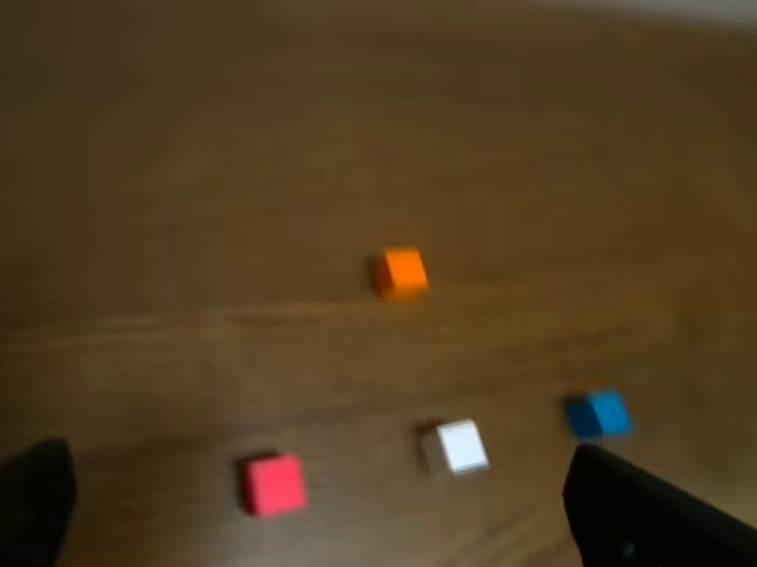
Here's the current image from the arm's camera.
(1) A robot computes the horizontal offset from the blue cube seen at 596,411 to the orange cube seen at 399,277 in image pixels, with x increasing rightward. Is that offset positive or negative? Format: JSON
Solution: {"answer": "negative"}
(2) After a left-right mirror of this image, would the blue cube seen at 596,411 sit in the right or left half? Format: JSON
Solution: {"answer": "left"}
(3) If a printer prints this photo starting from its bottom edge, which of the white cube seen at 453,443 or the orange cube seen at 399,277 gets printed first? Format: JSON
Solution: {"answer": "the white cube"}
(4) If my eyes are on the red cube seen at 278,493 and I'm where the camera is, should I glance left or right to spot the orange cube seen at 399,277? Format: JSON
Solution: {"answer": "right"}
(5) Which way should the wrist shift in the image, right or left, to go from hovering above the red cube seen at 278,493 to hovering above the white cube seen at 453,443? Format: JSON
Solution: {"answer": "right"}
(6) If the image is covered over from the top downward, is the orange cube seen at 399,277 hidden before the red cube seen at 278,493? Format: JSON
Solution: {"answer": "yes"}
